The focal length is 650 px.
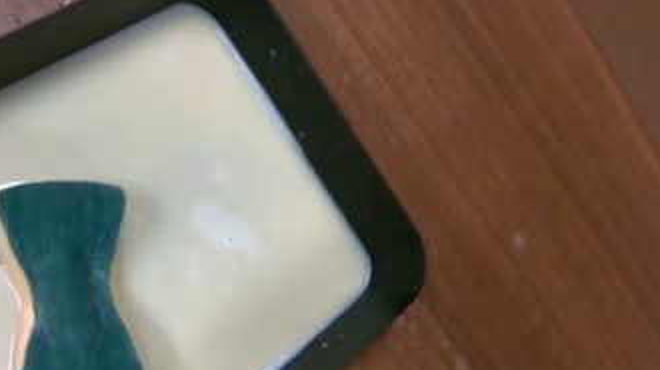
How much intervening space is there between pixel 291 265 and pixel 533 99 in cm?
21.5

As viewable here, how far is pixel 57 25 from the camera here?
260 millimetres

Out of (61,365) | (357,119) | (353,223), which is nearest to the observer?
(61,365)

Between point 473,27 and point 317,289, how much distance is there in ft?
0.681

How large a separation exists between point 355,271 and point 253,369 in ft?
0.243

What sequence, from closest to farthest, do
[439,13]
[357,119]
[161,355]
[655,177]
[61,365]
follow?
[61,365] → [161,355] → [357,119] → [439,13] → [655,177]

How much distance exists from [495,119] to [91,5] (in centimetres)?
25.2

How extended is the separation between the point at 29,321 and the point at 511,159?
29.3 cm

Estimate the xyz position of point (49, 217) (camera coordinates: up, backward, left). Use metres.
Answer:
(-0.012, -0.243, 0.107)

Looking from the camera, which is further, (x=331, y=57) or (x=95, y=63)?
(x=331, y=57)

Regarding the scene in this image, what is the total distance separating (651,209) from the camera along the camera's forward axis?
0.470 m

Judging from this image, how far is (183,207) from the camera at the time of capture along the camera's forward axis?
0.985 feet

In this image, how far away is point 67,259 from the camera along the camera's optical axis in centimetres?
24.3

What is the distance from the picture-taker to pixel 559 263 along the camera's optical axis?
413 mm

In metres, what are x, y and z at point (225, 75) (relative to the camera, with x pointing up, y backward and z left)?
(0.054, -0.326, 0.052)

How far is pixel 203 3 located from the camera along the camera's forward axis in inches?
12.74

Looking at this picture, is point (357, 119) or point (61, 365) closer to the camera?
point (61, 365)

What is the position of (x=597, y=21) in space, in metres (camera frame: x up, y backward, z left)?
(0.115, -0.470, -0.188)

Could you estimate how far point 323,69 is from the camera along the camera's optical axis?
36.1 centimetres

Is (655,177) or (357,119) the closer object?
(357,119)

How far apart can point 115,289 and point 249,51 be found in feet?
0.436

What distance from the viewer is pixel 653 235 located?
46.4 cm

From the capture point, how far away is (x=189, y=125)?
1.021 ft
